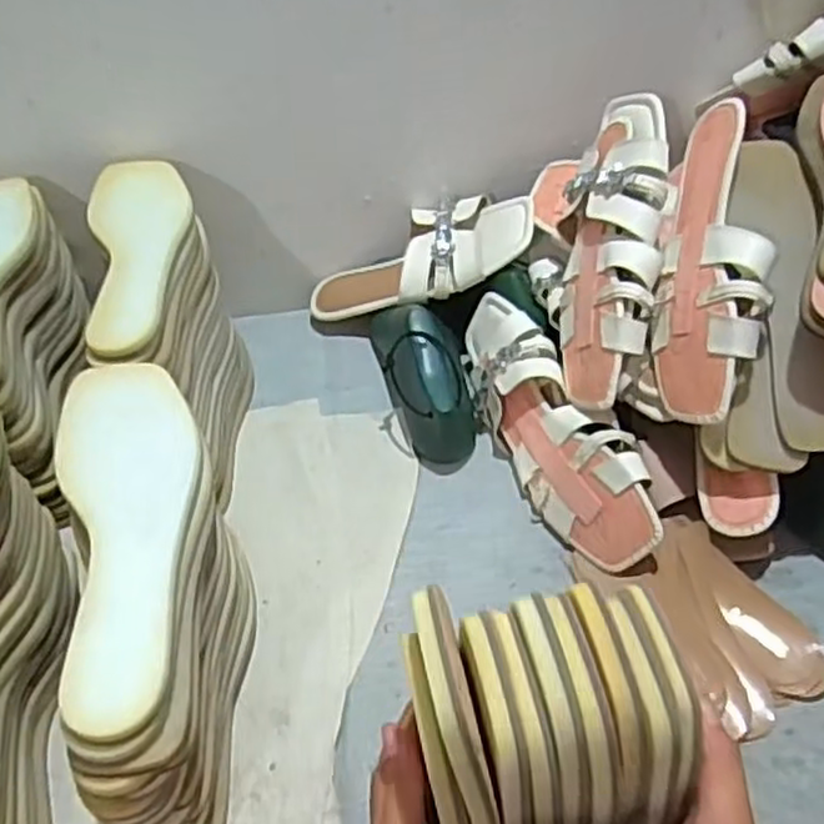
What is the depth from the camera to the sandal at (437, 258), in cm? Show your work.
Opposite edges: (316, 285), (532, 237)
Real size across the line of sight ~ 21.5 cm
Size in pixels = sqrt((532 - 316)**2 + (285 - 237)**2) = 221 px
Focal length ~ 850 px
Depth = focal length * real size / size in pixels = 850 * 21.5 / 221 = 82.7 cm
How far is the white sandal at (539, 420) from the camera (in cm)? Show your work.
Opposite edges: (466, 331), (652, 552)
Real size across the line of sight ~ 24.8 cm
Size in pixels = sqrt((652 - 466)**2 + (552 - 331)**2) = 289 px
Depth = focal length * real size / size in pixels = 850 * 24.8 / 289 = 72.9 cm
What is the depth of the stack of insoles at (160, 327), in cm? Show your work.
Opposite edges: (104, 167), (225, 510)
Real size across the line of sight ~ 31.8 cm
Size in pixels = sqrt((225 - 104)**2 + (510 - 167)**2) = 364 px
Depth = focal length * real size / size in pixels = 850 * 31.8 / 364 = 74.3 cm
